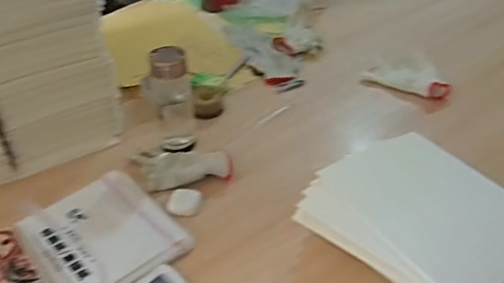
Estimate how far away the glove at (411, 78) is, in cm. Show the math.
Opposite edges: (362, 71), (448, 94)
Real size ~ 19.9 cm
Size in the image = sqrt((448 - 362)**2 + (94 - 71)**2) = 89 px
Focal length ~ 490 px
Distance from the camera = focal length * real size / size in the image = 490 * 19.9 / 89 = 109.6 cm
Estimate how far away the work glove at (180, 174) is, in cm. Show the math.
Opposite edges: (130, 160), (230, 160)
Real size ~ 17.8 cm
Size in the image = 230 - 130 = 100 px
Distance from the camera = focal length * real size / size in the image = 490 * 17.8 / 100 = 87.2 cm
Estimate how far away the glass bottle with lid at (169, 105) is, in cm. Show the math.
Opposite edges: (161, 46), (175, 151)
Real size ~ 18.9 cm
Size in the image = sqrt((175 - 161)**2 + (151 - 46)**2) = 106 px
Distance from the camera = focal length * real size / size in the image = 490 * 18.9 / 106 = 87.4 cm
